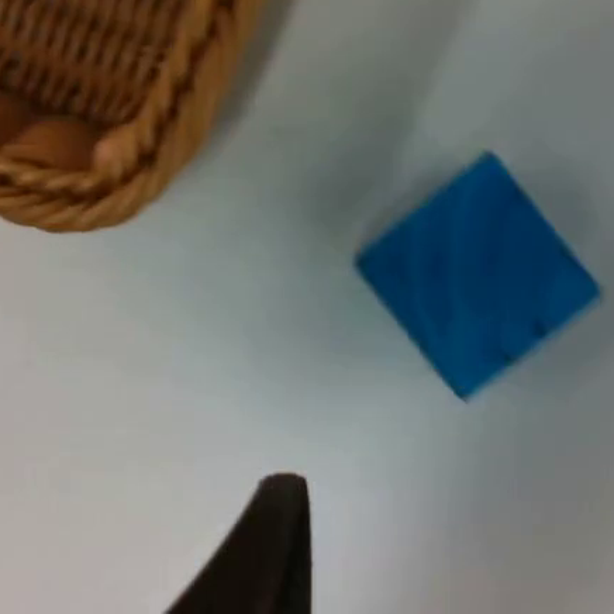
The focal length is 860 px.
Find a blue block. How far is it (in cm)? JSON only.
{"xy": [478, 275], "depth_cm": 23.4}
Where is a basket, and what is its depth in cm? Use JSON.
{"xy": [72, 107], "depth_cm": 27.2}
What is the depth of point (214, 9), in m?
0.223
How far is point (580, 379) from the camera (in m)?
0.281
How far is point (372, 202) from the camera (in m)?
0.282
